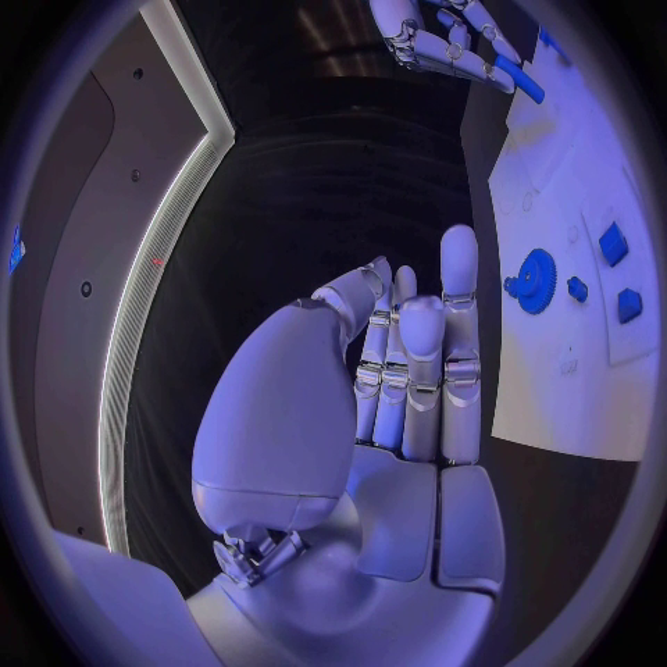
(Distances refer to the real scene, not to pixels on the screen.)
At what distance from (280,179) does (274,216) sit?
19.7 centimetres

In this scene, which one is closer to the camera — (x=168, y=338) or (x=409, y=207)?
(x=409, y=207)

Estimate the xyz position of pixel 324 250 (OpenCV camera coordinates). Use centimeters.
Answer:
(-4.3, -24.9, 67.5)

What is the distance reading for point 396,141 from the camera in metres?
0.712

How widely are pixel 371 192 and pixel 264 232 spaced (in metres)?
0.480

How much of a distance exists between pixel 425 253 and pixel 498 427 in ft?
1.758

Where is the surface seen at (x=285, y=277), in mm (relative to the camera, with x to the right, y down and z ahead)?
(-193, -175, 692)

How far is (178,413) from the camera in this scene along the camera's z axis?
0.717 m

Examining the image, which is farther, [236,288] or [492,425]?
[236,288]

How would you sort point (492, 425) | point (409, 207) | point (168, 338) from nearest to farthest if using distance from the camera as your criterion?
point (492, 425), point (409, 207), point (168, 338)

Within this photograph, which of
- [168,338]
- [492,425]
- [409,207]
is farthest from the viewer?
[168,338]

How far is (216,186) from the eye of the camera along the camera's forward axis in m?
0.931

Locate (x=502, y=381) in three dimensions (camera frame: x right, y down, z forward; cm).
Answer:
(23.2, 5.3, 19.9)

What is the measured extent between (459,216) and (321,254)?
1.847 ft

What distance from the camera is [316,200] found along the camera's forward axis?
72.7cm

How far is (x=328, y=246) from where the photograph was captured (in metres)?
0.675

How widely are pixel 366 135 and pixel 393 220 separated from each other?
0.486 m

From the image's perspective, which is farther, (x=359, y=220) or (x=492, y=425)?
(x=359, y=220)

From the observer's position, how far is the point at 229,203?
858 mm

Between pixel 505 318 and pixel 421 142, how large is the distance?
89.5 cm

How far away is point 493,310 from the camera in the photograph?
0.243 m

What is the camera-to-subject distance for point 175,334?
793mm

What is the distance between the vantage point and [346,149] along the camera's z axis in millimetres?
755
